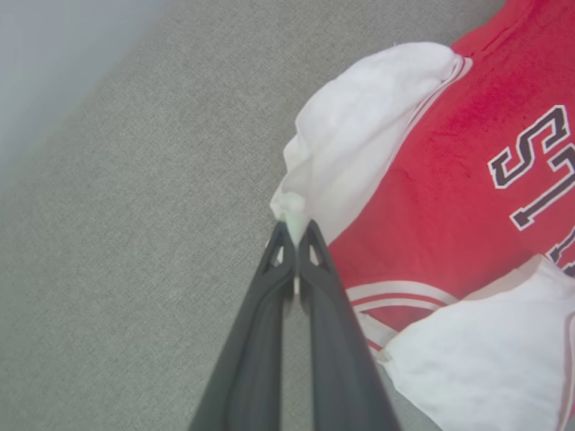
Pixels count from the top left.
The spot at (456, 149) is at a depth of 20.4 cm.
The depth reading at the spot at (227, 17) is 27.0 cm.
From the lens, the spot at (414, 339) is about 19.5 cm away.
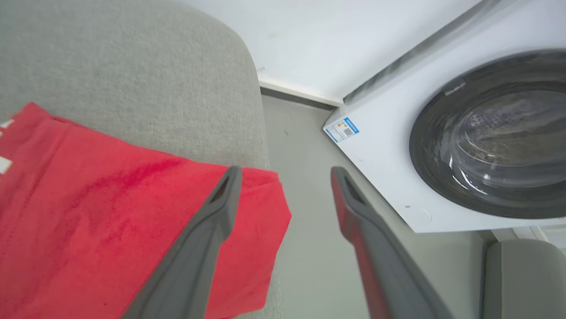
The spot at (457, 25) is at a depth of 49.0 cm.
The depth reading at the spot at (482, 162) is 57.1 cm.
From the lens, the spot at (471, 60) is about 45.7 cm away.
